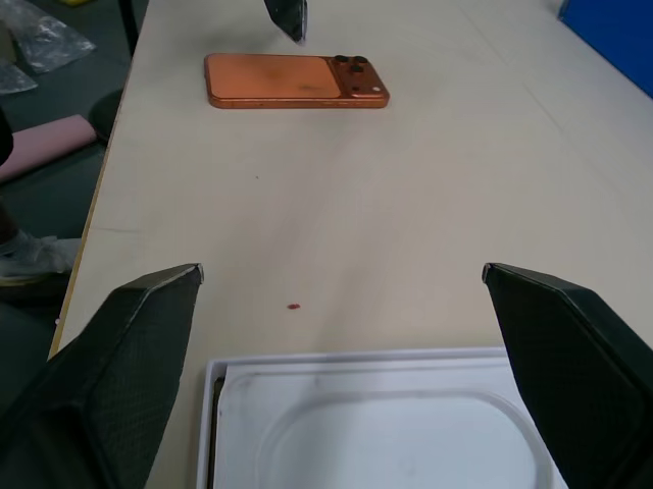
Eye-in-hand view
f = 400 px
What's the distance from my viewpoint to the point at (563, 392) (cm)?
7.1 cm.

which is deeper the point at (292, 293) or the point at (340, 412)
The point at (292, 293).

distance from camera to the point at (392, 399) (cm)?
20.7 cm.

